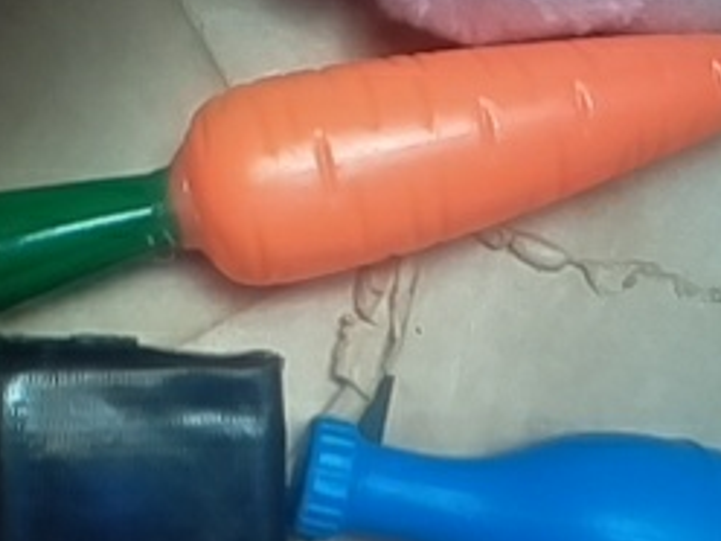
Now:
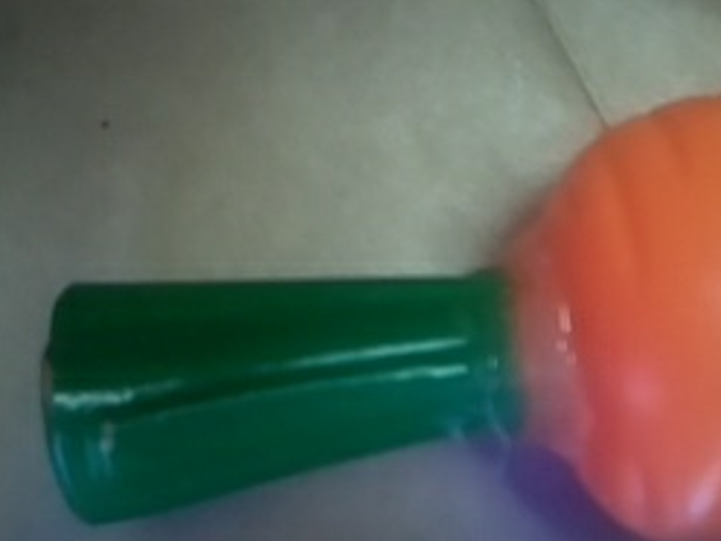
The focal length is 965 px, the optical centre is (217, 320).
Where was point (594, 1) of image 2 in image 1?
[228, 33]
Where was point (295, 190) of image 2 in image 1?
[80, 129]
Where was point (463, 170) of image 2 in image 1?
[166, 117]
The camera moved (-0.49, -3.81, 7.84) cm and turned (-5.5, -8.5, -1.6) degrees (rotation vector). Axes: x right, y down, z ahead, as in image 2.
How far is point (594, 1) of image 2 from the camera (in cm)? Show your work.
In image 1: (228, 33)
Lens distortion: too large to triangulate
Depth by eye ≈ 8.3 cm
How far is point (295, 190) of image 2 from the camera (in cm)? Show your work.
In image 1: (80, 129)
Lens distortion: small
With the camera's turn undone = (80, 129) rotated by (5.5, 8.5, 1.6) degrees = (229, 31)
Shift in y = 31 - 190 = -159 px
Pixels from centre = 31 - 320 = -289 px
Depth = (focal length · move down - pixels from centre · move ahead) / shift = (965 · (-3.81) - (-289) · 7.84) / (-159) = (-3676.65 - (-2265.76)) / (-159) = -1410.89 / (-159) = 8.9 cm
